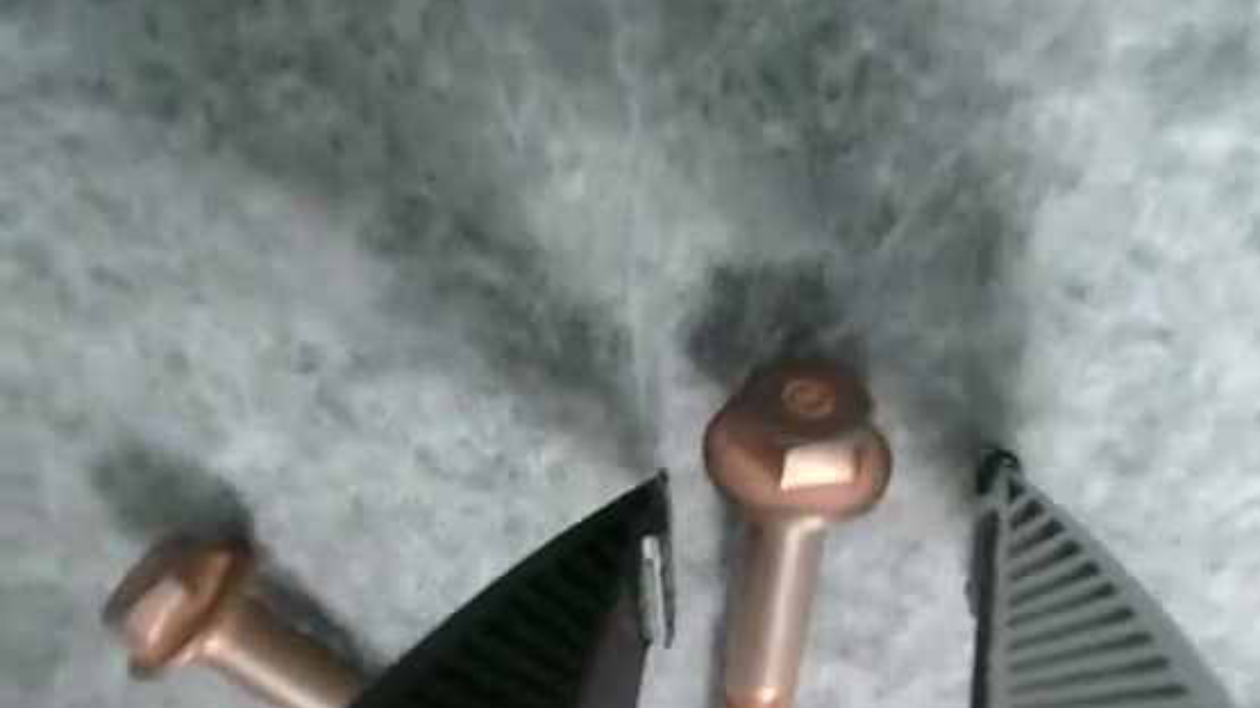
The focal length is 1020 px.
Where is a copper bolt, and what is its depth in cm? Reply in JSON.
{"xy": [185, 609], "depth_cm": 12.4}
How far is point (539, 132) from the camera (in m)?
0.100
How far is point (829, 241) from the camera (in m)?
0.104
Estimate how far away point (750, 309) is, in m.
0.109
